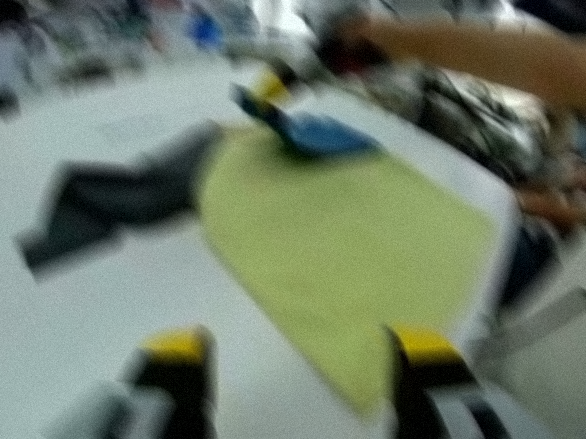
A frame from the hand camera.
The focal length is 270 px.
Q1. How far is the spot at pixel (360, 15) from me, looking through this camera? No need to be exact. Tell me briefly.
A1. The spot at pixel (360, 15) sits about 246 mm away.

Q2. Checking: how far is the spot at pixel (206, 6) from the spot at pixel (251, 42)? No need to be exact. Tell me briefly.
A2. 2820 mm

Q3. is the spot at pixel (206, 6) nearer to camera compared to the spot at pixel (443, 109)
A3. No

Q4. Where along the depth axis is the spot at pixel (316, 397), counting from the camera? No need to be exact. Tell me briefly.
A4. I'd say 148 mm.

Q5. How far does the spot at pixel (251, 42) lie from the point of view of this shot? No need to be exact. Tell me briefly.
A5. The depth is 2729 mm.

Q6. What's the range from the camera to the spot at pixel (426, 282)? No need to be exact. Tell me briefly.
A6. Maybe 237 mm.

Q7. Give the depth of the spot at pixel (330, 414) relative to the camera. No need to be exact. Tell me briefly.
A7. Maybe 140 mm.

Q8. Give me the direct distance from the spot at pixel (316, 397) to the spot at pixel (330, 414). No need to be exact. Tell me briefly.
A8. I'd say 15 mm.

